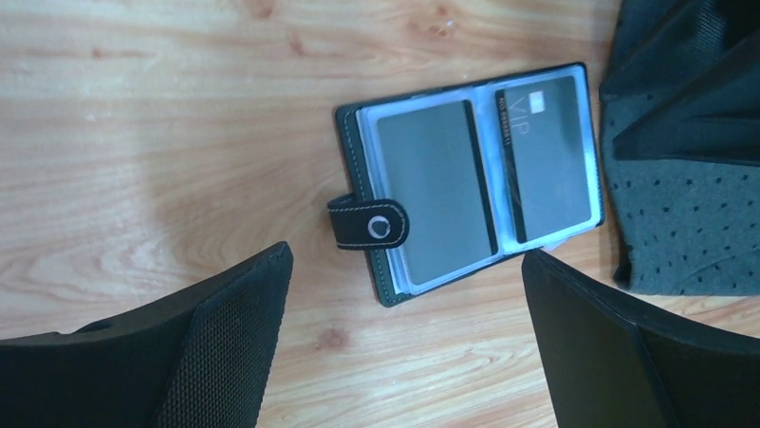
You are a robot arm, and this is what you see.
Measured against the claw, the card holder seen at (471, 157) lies right.
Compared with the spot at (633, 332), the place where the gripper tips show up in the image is higher.
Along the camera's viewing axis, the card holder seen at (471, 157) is 21.4 cm out.
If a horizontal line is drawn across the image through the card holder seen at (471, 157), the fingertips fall below it.
